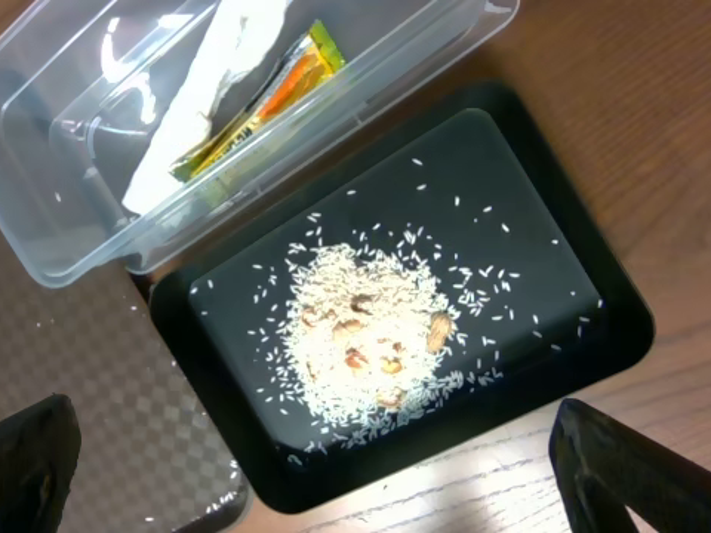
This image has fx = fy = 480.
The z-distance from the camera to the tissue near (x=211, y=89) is 30.8 centimetres.
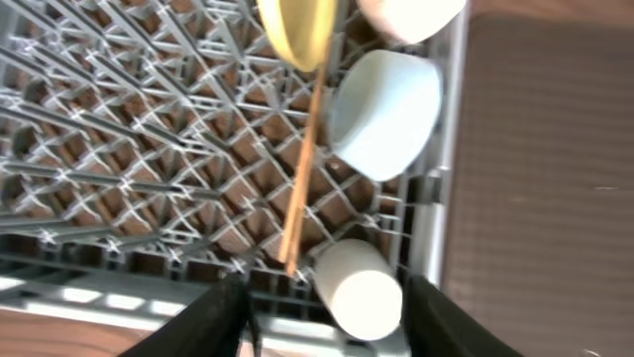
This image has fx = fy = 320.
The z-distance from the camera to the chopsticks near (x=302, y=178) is 33.5 centimetres.
